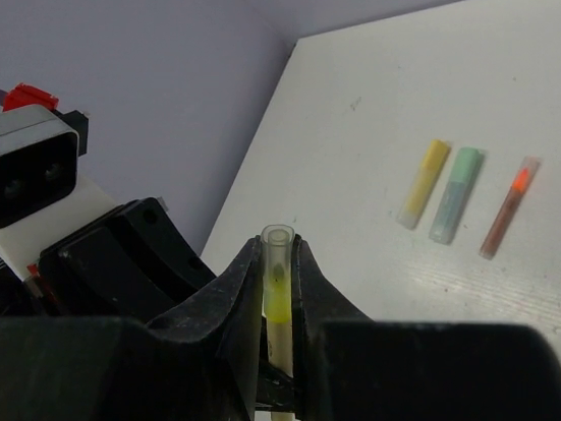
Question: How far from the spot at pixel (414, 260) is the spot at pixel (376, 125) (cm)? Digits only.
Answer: 22.8

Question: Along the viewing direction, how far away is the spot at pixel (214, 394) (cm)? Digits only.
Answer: 6.2

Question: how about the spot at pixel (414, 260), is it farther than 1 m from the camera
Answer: no

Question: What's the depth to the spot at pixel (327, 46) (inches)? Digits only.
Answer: 30.4

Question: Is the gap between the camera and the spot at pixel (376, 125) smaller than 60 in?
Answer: yes

